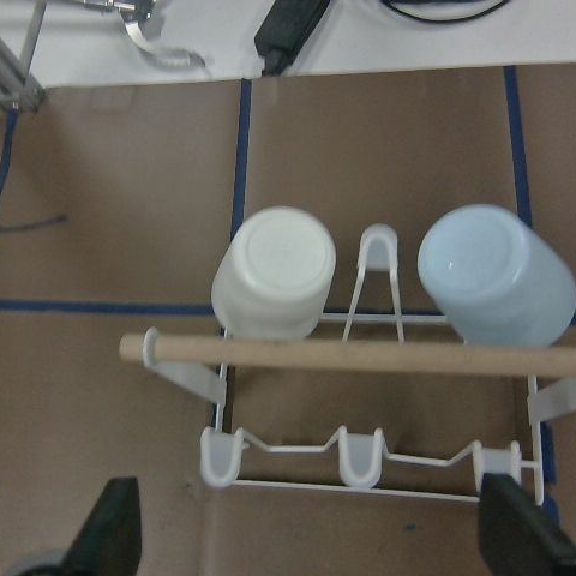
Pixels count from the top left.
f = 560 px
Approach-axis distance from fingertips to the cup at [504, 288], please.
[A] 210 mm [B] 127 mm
[B] 127 mm
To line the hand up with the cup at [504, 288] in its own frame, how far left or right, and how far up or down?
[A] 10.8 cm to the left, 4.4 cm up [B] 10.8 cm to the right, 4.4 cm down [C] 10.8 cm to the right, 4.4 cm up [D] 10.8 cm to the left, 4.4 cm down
[C] 10.8 cm to the right, 4.4 cm up
